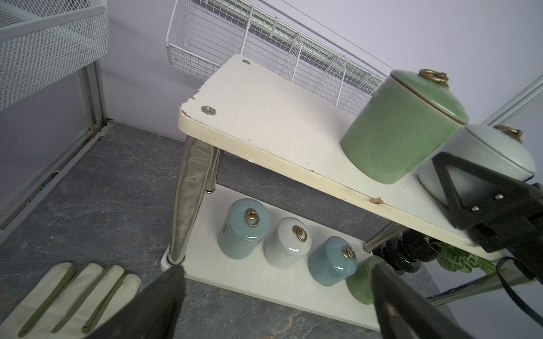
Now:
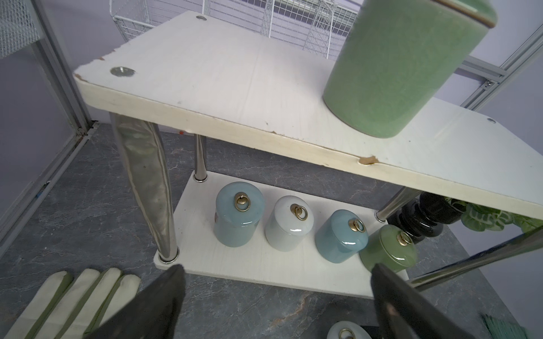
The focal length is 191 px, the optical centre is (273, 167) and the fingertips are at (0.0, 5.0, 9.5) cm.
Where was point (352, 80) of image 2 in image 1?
[366, 137]
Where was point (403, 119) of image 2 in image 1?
[402, 172]
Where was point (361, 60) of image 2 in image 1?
[375, 125]
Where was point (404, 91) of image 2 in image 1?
[404, 154]
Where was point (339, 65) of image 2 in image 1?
[357, 123]
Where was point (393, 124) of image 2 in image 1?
[394, 175]
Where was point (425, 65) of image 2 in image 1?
[420, 140]
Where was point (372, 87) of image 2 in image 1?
[382, 147]
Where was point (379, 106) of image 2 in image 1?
[386, 160]
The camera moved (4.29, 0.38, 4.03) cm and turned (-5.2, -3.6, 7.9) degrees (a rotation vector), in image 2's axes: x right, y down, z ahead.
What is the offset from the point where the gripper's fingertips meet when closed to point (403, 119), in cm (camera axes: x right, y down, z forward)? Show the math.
In image 1: (402, 172)
Lens distortion: small
Corrected for the turn = (402, 172) rotated by (5.2, 3.6, -7.9) degrees = (419, 135)
Shift in x = 419 - 403 = 16 px
Pixels from centre = 419 - 273 = 146 px
Depth = (focal length × move right - pixels from centre × move ahead) / shift = (191 × 4.29 - 146 × 4.03) / 16 = (819.39 - 588.38) / 16 = 231.01 / 16 = 14.4 cm
Right of the camera ≈ 9.8 cm
Down from the camera ≈ -3.4 cm
Offset = (right, down, depth) - fingertips = (9.8, -3.4, 14.4) - (0.0, 5.0, 9.5) = (9.8, -8.4, 4.9) cm
Between the fingers? no
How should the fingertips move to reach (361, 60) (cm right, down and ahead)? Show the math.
In image 1: (375, 125)
Lens distortion: small, but non-square pixels can throw off triangulation
Depth ≈ 13.4 cm
Right of the camera ≈ 6.2 cm
Down from the camera ≈ -7.0 cm
Offset = (right, down, depth) - fingertips = (6.2, -7.0, 13.4) - (0.0, 5.0, 9.5) = (6.2, -12.0, 3.9) cm
Between the fingers? no
